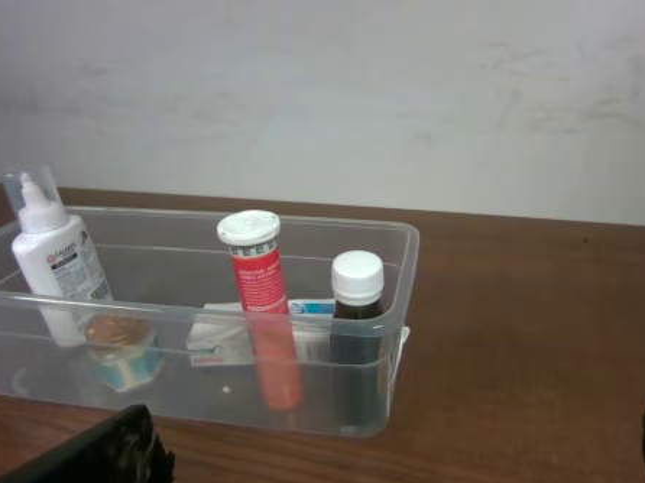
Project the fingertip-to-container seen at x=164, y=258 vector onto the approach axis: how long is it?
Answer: Along where the gripper points, the separation between its tips and the container seen at x=164, y=258 is 293 mm.
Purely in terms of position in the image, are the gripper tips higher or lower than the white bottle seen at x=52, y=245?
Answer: In the image, the gripper tips appear lower than the white bottle seen at x=52, y=245.
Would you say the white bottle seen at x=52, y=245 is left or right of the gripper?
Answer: To line up with the white bottle seen at x=52, y=245, the gripper must shift left.
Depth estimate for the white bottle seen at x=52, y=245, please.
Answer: Along the camera's viewing axis, the white bottle seen at x=52, y=245 is 348 mm out.
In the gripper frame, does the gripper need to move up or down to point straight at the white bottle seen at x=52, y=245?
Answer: In the gripper's frame, the vertical direction toward the white bottle seen at x=52, y=245 is down.
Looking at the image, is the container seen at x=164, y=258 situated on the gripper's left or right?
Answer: The side of the gripper that the container seen at x=164, y=258 is on is the left.
